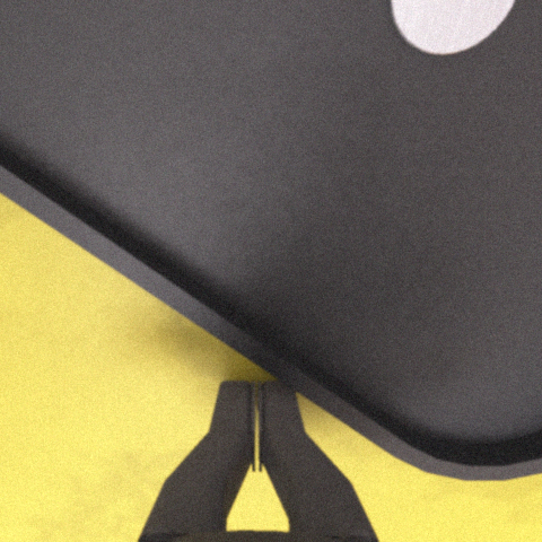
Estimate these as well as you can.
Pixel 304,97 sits 87 mm from the gripper's fingertips.
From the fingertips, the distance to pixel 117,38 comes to 102 mm.
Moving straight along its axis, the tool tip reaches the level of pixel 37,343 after 10 mm.
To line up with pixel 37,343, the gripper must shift left.
